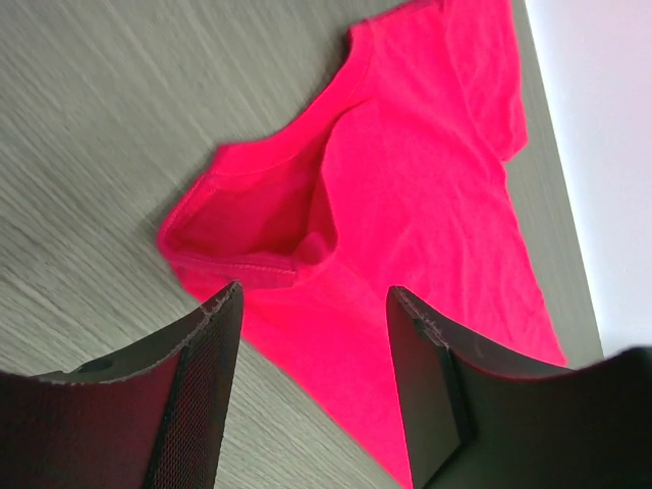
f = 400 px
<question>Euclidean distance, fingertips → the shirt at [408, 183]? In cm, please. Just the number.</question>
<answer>21.6</answer>
